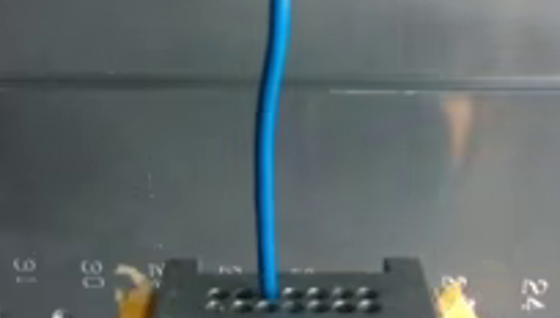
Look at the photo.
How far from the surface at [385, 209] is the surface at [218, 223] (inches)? 1.8 in.
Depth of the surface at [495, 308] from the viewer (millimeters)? 214 mm.
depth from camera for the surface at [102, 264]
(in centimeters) 23.0 cm.
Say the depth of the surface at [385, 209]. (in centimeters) 21.0 cm.
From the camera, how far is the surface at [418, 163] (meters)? 0.205 m.
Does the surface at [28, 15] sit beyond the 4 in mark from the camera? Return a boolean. True
